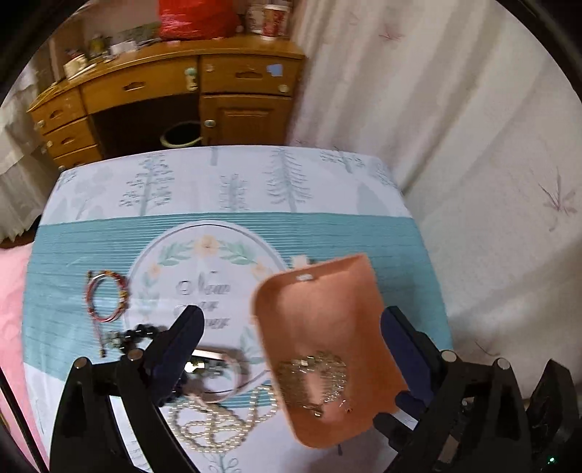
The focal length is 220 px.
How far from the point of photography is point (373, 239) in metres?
0.307

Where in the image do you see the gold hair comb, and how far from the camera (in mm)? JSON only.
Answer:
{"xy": [313, 378], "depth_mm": 206}

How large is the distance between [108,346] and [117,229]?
15.1 cm

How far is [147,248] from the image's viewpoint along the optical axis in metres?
0.234

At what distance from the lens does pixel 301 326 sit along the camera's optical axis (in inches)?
9.06

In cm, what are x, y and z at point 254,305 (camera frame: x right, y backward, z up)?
(-3.1, -18.7, -5.1)

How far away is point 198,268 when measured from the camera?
0.238m

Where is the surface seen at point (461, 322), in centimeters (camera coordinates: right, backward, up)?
(26.0, -25.1, -11.4)

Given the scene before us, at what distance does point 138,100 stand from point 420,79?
2.787 ft

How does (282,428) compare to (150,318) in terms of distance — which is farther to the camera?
(150,318)

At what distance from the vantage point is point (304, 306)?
241 mm

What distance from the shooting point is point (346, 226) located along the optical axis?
1.005 feet

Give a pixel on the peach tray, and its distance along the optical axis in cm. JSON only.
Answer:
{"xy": [320, 309], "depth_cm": 24.3}

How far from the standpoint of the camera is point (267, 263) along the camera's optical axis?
258mm

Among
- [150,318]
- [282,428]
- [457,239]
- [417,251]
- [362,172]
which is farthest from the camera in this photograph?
[362,172]

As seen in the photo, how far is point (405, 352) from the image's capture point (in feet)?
0.257

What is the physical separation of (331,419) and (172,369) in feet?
0.656

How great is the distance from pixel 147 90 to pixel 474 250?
0.967 m

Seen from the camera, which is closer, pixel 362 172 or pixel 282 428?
pixel 282 428
